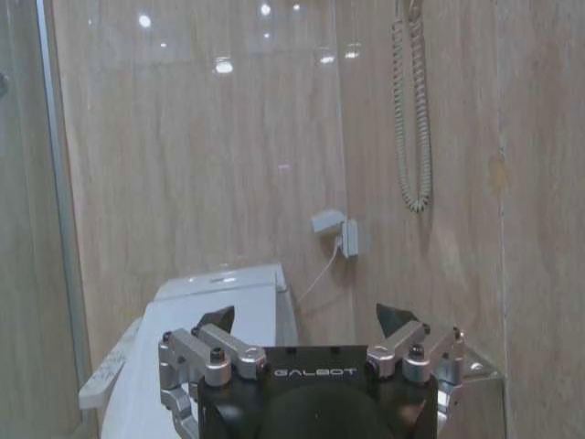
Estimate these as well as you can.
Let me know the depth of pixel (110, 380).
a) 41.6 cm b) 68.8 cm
b)
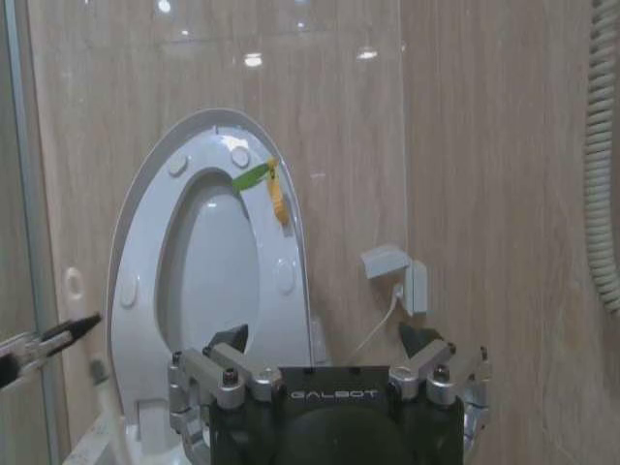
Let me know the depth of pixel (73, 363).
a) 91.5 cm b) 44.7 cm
a)
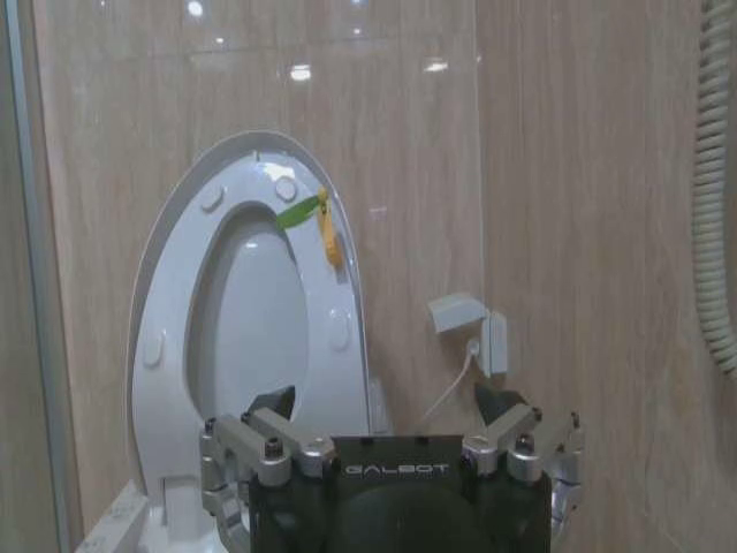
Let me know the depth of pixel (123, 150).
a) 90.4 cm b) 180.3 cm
a)
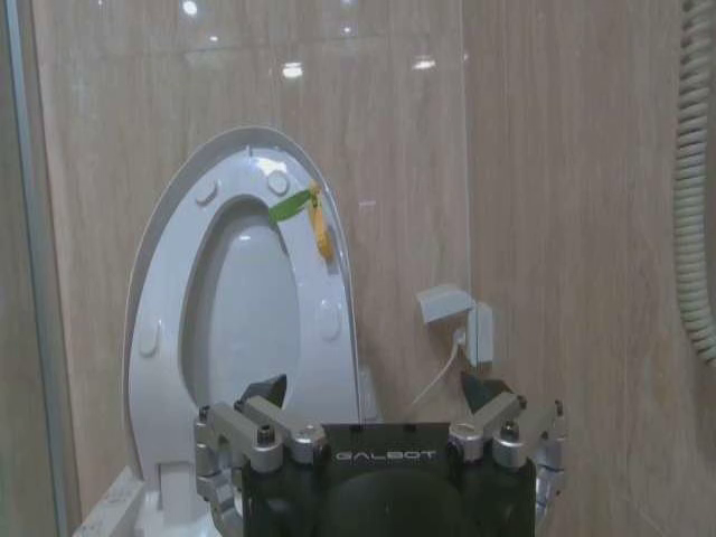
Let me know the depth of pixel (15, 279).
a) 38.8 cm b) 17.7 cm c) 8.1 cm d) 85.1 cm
d)
